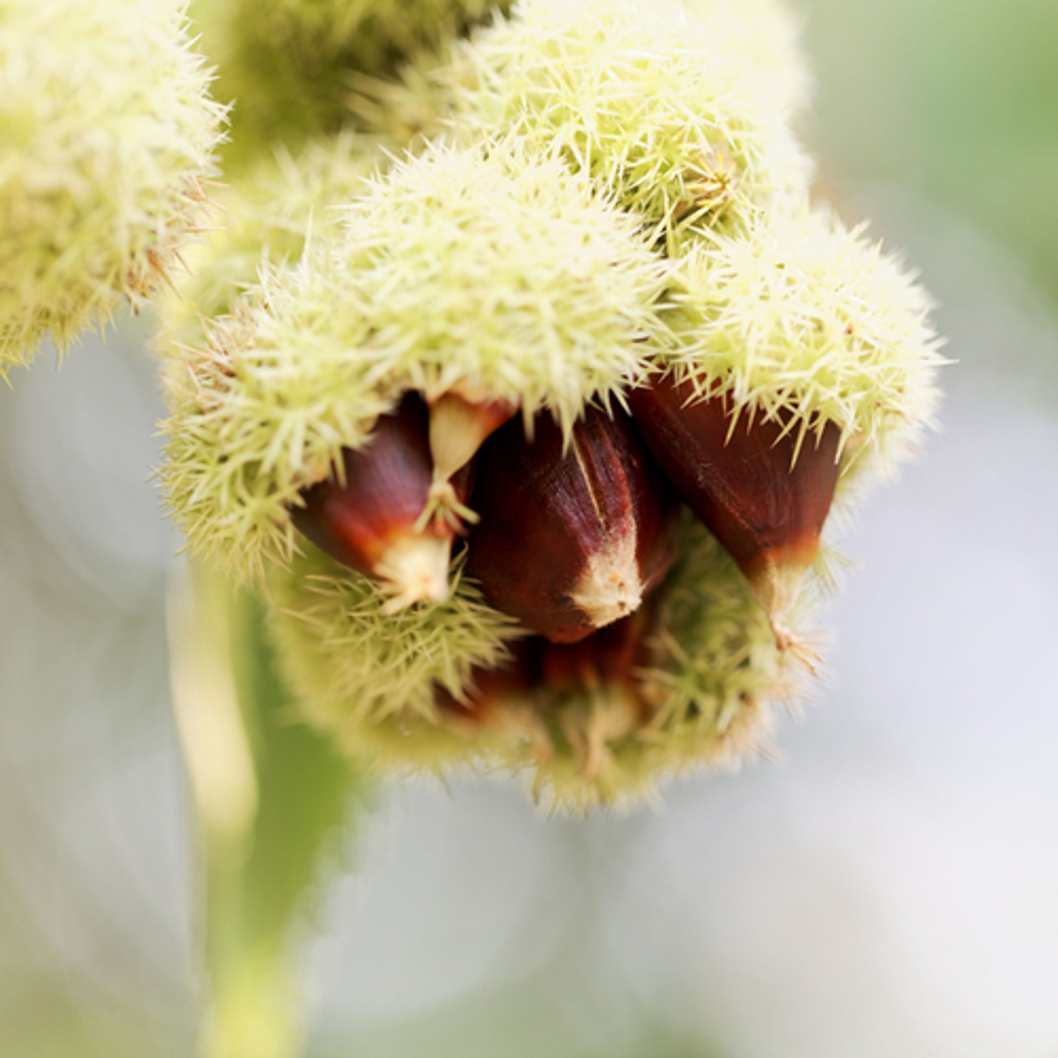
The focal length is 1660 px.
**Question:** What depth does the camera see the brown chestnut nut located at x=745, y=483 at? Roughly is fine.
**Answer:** 15 cm

